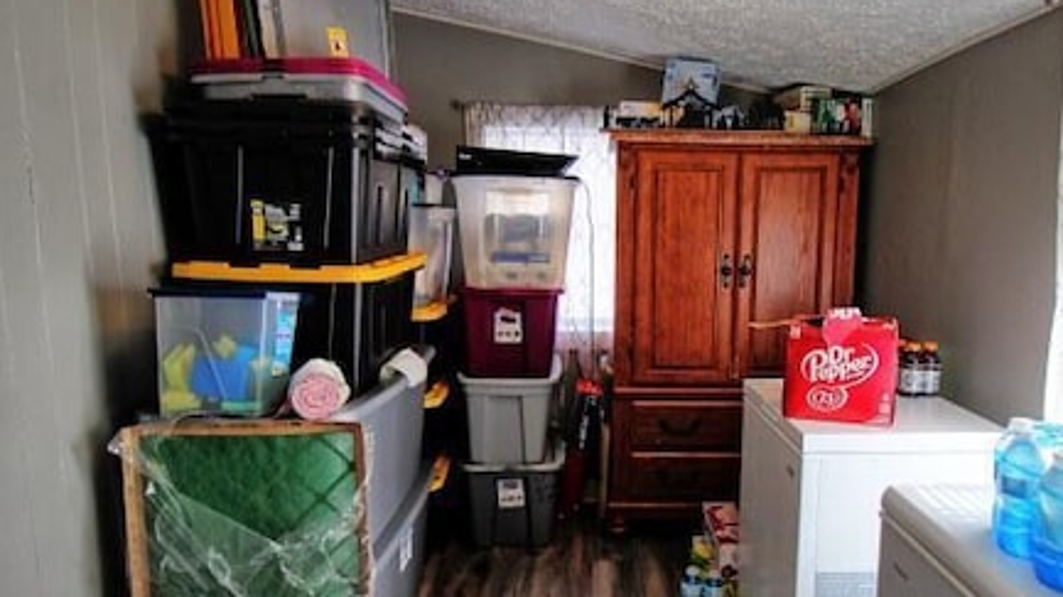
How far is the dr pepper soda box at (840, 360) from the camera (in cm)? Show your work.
Edge pixels: (784, 367), (899, 367)
Actual size: about 29.2 cm
Size in pixels = 899 - 784 = 115 px
Focal length: about 760 px
Distance from the camera = focal length * actual size / size in pixels = 760 * 29.2 / 115 = 193.0 cm
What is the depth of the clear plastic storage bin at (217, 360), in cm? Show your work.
Edge pixels: (154, 348), (295, 348)
Actual size: about 29.2 cm
Size in pixels = 295 - 154 = 141 px
Distance from the camera = focal length * actual size / size in pixels = 760 * 29.2 / 141 = 157.4 cm
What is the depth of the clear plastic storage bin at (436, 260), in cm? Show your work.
Edge pixels: (433, 204), (428, 305)
Actual size: about 38.7 cm
Size in pixels = sqrt((433 - 428)^2 + (305 - 204)^2) = 101 px
Distance from the camera = focal length * actual size / size in pixels = 760 * 38.7 / 101 = 291.2 cm
